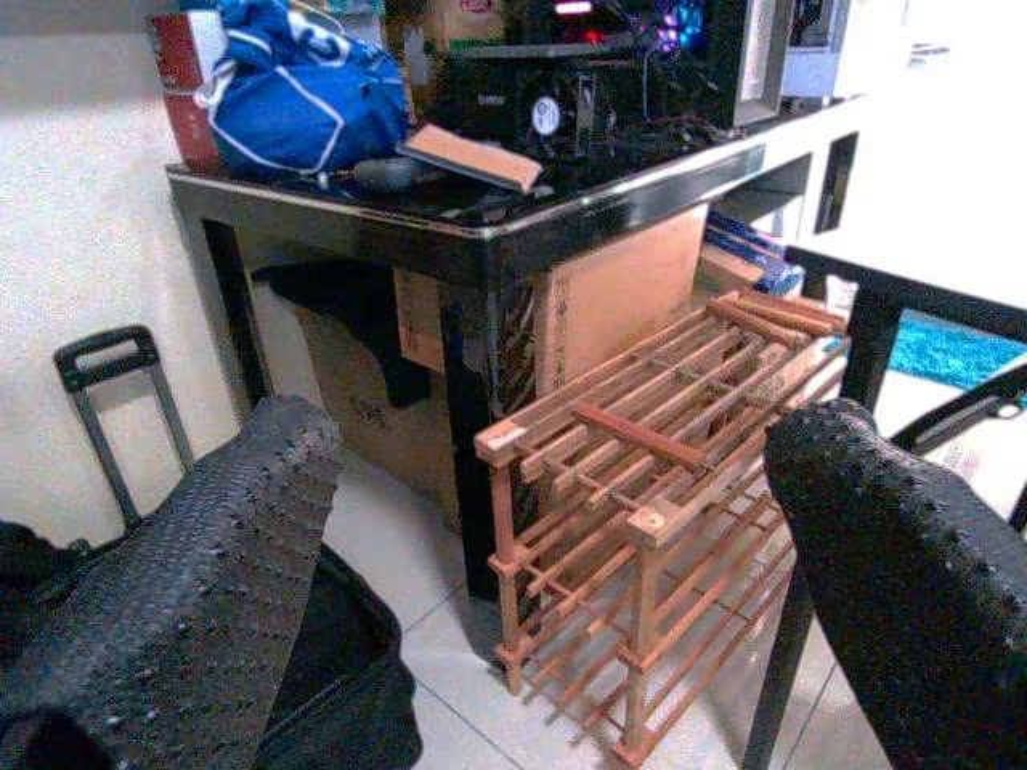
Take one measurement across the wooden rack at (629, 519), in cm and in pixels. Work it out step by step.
Real span ≈ 58.0 cm
Opposite edges: (580, 714), (680, 319)
Apparent span = √((680 - 580)² + (714 - 319)²) = 407 px
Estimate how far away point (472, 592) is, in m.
0.925
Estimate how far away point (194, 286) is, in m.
1.169
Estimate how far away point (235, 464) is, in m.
0.075
